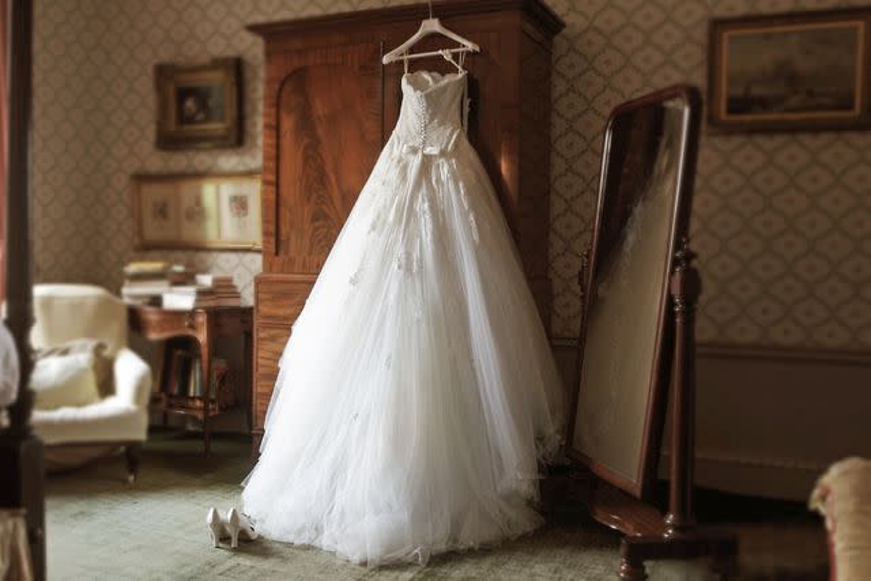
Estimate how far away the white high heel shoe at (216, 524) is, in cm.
230.7
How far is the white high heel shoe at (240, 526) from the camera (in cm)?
232.0
